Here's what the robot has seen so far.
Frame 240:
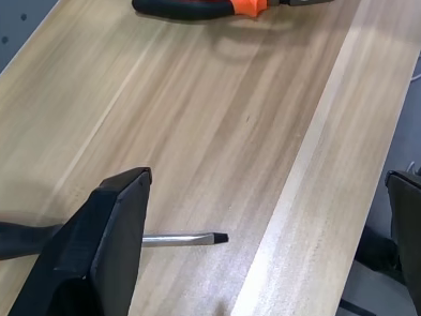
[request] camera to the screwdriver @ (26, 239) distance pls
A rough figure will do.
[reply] It's roughly 0.25 m from the lens.
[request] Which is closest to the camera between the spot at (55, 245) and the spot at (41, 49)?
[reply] Closer: the spot at (55, 245)
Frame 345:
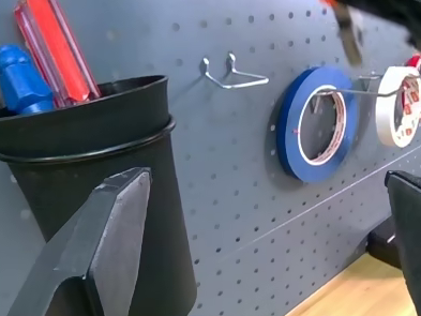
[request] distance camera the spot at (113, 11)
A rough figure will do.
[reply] About 0.27 m.
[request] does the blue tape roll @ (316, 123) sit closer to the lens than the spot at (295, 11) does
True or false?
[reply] False.
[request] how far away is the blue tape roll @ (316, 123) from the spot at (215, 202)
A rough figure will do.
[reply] I'd say 0.14 m.
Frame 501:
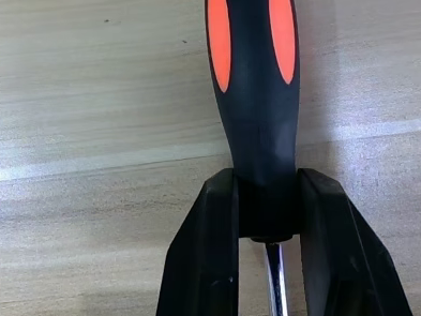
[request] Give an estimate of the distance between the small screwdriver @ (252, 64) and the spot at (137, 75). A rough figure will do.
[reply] They're about 0.04 m apart.
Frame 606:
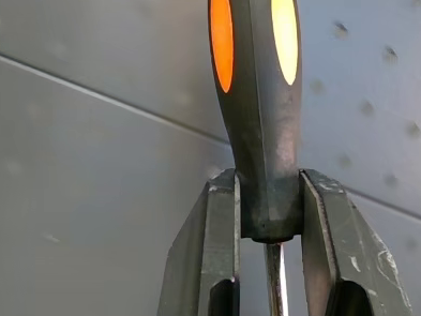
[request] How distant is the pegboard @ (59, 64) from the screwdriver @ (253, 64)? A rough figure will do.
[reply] Roughly 0.09 m.
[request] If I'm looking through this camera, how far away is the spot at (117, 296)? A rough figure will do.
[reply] Depth: 0.18 m.
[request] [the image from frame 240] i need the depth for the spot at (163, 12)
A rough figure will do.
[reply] 0.33 m, roughly.
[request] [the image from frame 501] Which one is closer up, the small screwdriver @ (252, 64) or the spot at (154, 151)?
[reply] The small screwdriver @ (252, 64), it seems.
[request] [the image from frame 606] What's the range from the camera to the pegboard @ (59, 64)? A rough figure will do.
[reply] About 0.16 m.
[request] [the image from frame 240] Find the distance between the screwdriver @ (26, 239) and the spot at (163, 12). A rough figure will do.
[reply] About 0.19 m apart.
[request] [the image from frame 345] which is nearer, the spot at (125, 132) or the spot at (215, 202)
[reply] The spot at (125, 132) is the nearer one.
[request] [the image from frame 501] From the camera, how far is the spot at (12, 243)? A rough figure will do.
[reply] Somewhere near 0.13 m.
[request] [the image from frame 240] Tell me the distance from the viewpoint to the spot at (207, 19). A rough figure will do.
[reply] Somewhere near 0.33 m.
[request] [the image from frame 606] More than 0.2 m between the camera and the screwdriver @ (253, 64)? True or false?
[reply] False.
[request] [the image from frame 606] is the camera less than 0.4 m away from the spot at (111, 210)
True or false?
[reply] True.
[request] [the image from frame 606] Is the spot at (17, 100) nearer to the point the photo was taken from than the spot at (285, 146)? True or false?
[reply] False.
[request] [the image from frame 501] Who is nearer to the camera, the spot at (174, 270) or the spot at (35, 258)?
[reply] the spot at (174, 270)
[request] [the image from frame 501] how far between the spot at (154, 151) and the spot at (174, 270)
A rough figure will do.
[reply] roughly 0.05 m
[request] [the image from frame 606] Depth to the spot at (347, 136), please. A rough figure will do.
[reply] Somewhere near 0.18 m.
